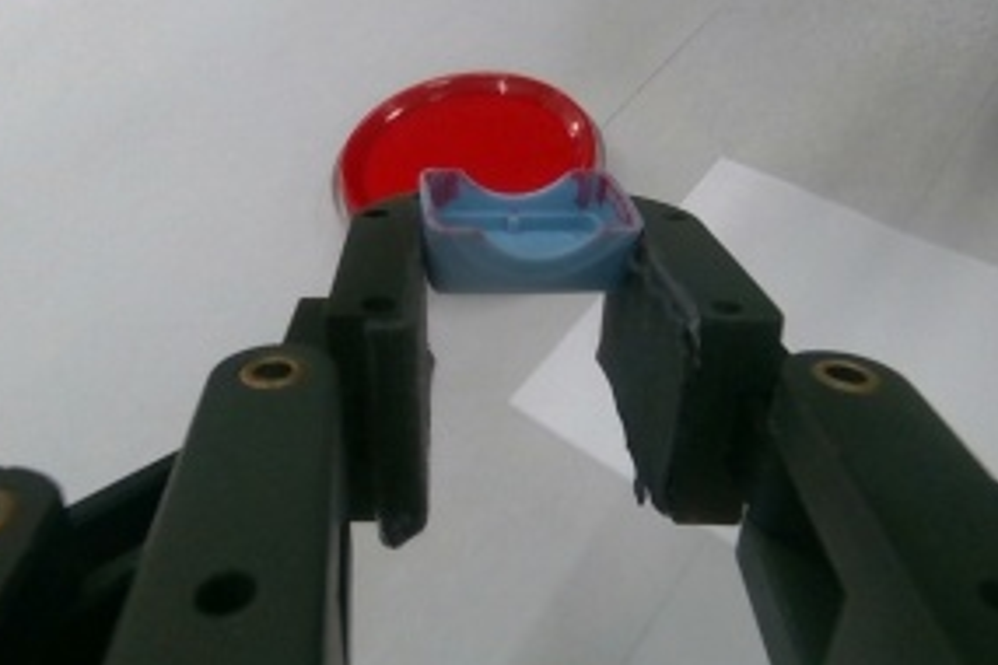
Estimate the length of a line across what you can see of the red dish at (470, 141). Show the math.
Actual size ≈ 7.5 cm
Edges: (340, 152), (590, 121)
Size in pixels = √((590 − 340)² + (152 − 121)²) = 252 px
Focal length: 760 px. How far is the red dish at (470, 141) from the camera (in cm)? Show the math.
Distance = focal length × actual size ÷ size in pixels = 760 × 7.5 ÷ 252 = 22.6 cm
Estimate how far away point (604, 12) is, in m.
0.282
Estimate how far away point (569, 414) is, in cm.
18.3
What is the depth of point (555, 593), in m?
0.159
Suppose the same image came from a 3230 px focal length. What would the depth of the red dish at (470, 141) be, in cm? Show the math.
Distance = focal length × actual size ÷ size in pixels = 3230 × 7.5 ÷ 252 = 96.1 cm
